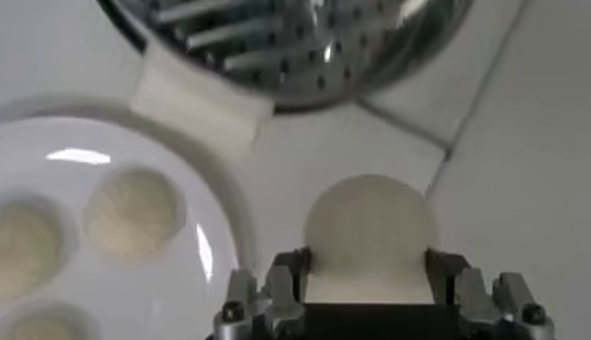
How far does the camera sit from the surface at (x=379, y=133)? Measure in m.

0.529

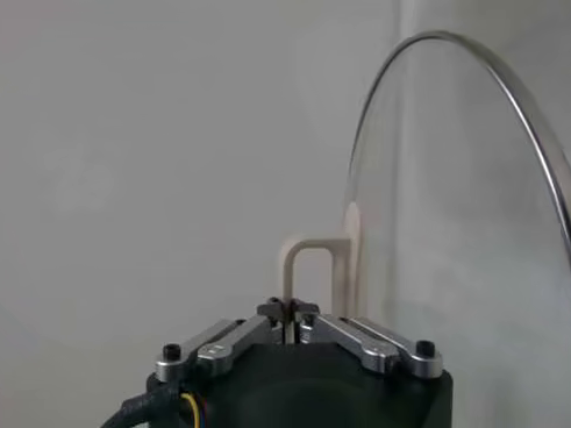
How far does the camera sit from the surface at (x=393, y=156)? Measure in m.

0.553

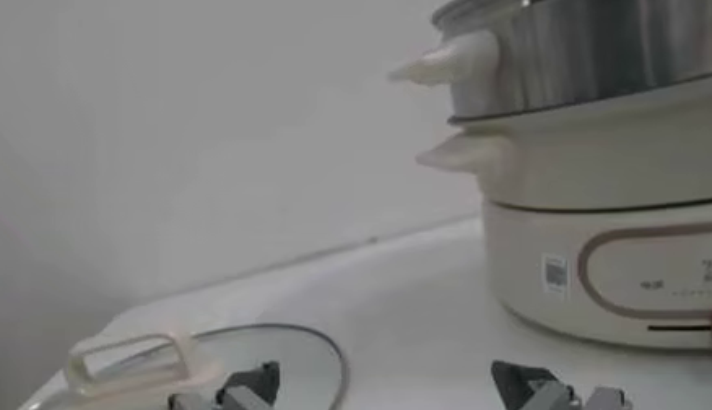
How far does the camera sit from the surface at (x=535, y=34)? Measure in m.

0.282

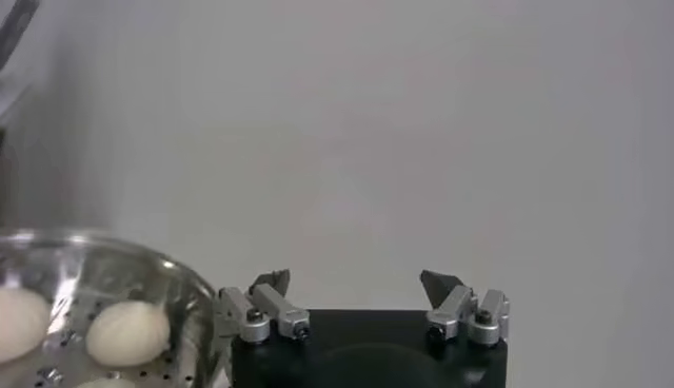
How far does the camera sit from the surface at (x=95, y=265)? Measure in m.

0.419

